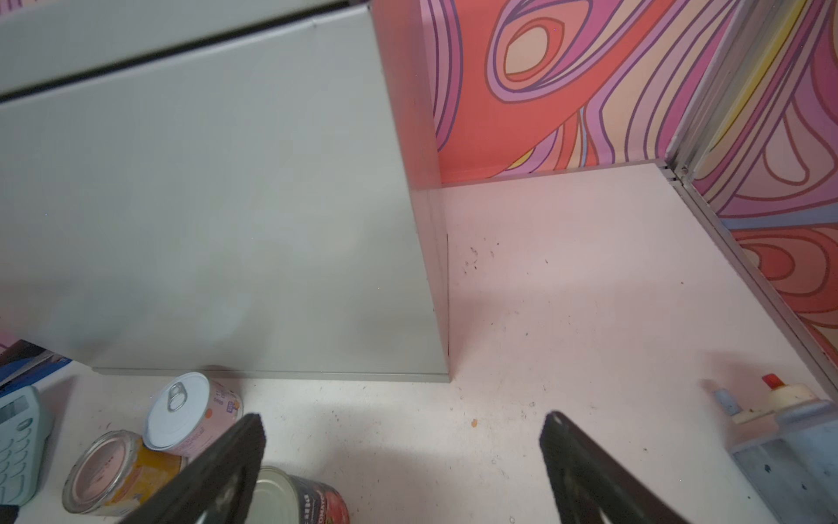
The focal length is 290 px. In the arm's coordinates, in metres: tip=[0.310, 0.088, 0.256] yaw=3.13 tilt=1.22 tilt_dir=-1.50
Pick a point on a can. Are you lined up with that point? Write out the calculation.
Can: at (196, 408)
Going straight down, the gripper lands at: (454, 504)
Gap right in the image: about -0.265 m
Gap up in the image: about 0.081 m
Image right, in the arm's axes = (cos(yaw), sin(yaw)) = (cos(3.13), sin(3.13)) = (-1.000, 0.012)
Image up, in the arm's axes = (-sin(yaw), cos(yaw)) = (-0.012, -1.000)
Move = gap right * image right + gap up * image up = -0.265 * (-1.000, 0.012) + 0.081 * (-0.012, -1.000) = (0.264, -0.084) m
Target = tip + move = (0.310, 0.088) + (0.264, -0.084) = (0.574, 0.004) m
Length of the move = sqrt(0.264^2 + (-0.084)^2) = 0.277 m
Lined up (within 0.02 m)? 0.277 >= 0.02, so no
